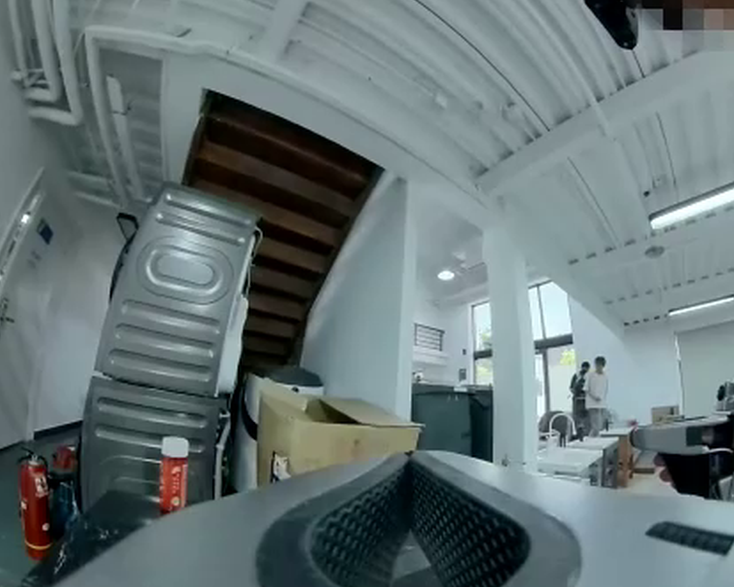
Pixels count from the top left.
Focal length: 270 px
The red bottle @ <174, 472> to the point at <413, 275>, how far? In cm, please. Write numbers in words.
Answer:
One hundred forty-three centimetres.
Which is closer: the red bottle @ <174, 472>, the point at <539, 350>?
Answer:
The red bottle @ <174, 472>.
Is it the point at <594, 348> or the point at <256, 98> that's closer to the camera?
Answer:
The point at <256, 98>.
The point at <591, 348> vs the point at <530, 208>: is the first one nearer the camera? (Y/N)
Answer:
N.
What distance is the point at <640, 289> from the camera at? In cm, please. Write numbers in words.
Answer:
Three hundred thirteen centimetres.
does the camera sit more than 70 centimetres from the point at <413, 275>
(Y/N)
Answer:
Y.
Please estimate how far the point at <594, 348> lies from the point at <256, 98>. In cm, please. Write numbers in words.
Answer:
Seven hundred fifty centimetres.
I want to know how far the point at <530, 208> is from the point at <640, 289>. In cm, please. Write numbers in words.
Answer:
Three hundred fourteen centimetres.
